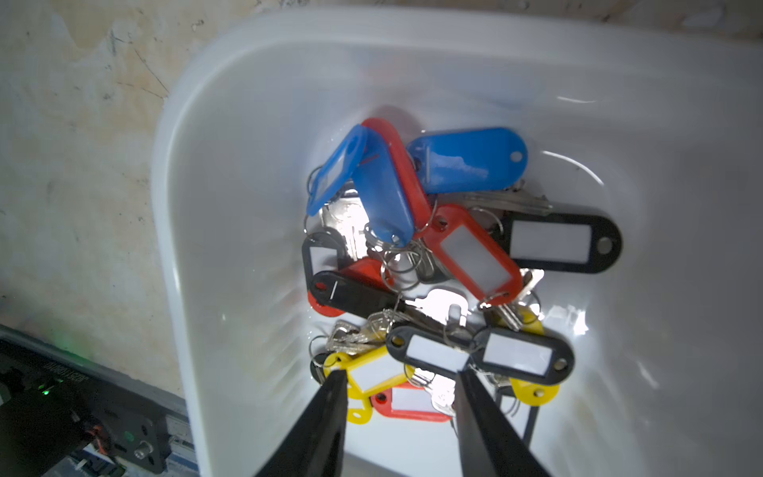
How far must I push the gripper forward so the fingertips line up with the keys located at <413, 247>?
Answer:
About 4 cm
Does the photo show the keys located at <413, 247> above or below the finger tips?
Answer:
Above
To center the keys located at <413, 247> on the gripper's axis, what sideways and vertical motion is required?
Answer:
Right: 1 cm, up: 3 cm
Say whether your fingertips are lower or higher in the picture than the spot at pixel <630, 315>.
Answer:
Lower
